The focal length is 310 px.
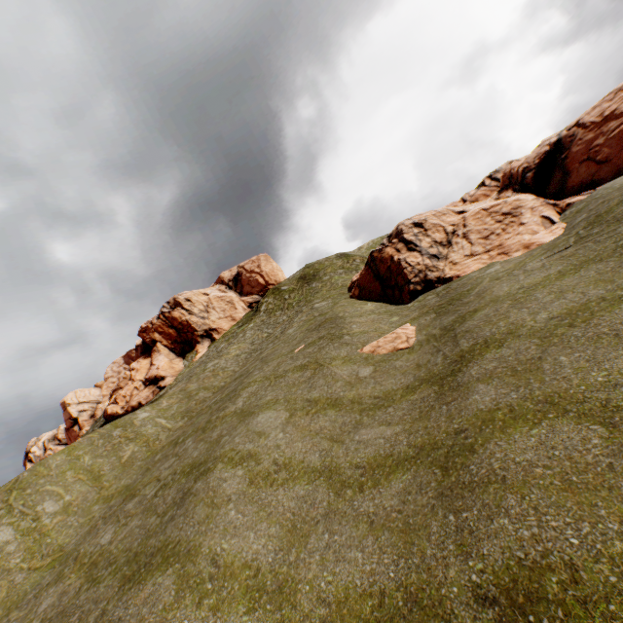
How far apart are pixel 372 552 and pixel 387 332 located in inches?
465

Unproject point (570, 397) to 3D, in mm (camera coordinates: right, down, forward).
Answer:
(5173, 1718, 6211)

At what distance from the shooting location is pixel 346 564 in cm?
631

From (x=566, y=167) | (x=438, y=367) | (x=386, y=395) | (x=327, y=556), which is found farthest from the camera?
(x=566, y=167)

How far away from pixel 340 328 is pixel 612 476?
52.7ft

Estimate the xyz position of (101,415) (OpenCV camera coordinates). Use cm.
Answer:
(-3294, 1628, 4891)

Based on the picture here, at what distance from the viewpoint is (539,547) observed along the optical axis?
14.3 feet

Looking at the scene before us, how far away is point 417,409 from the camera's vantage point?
9531mm

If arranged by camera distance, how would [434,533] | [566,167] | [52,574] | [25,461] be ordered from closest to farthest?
1. [434,533]
2. [52,574]
3. [566,167]
4. [25,461]

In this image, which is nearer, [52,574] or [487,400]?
[487,400]

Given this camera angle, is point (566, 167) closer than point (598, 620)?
No

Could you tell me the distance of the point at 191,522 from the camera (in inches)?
368

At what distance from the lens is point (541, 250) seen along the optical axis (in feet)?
45.9

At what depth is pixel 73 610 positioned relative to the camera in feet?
30.4

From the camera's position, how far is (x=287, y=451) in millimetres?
10883

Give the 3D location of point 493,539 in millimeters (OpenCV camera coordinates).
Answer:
(2841, 3572, 4875)

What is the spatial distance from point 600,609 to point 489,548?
55.9 inches

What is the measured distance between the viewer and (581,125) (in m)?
19.7

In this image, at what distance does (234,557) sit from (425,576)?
15.6ft

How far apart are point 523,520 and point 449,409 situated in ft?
12.0

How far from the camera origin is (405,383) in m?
11.5

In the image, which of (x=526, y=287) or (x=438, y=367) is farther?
(x=526, y=287)

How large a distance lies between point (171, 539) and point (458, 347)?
1074cm
